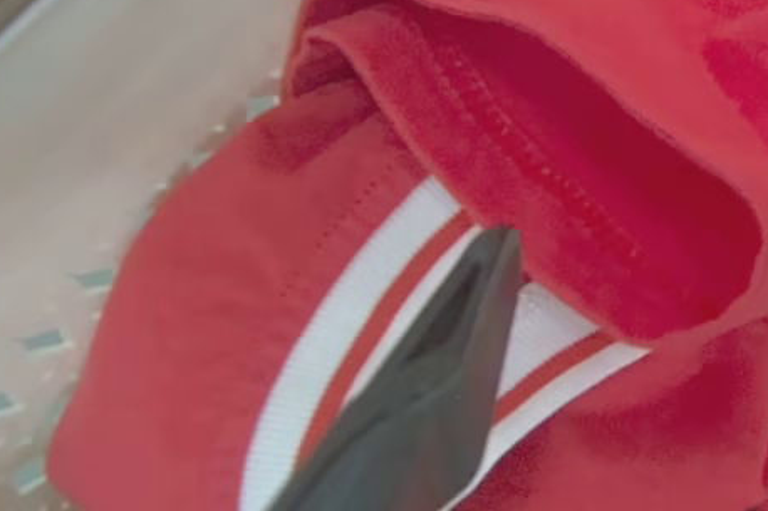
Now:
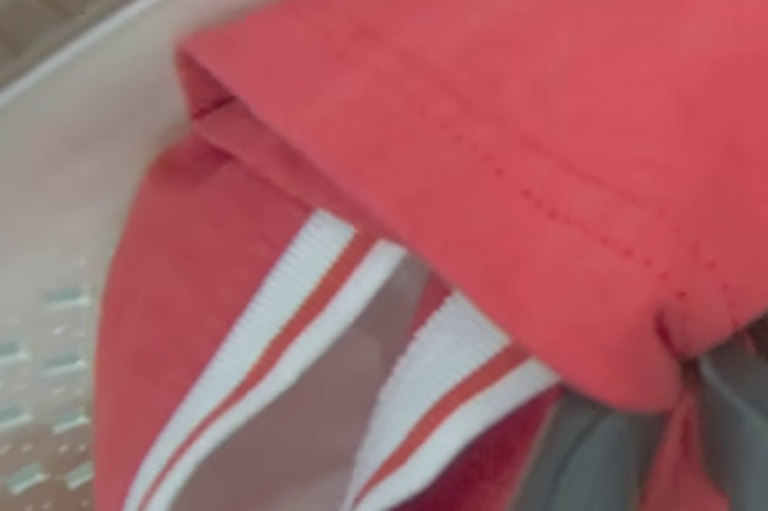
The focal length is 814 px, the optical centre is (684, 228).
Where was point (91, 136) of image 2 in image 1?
[97, 100]
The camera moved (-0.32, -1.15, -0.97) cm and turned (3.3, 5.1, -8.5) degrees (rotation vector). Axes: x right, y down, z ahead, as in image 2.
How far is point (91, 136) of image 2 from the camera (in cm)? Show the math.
Same point in image 1: (97, 100)
Lens distortion: too large to triangulate
Depth ≈ 11.6 cm
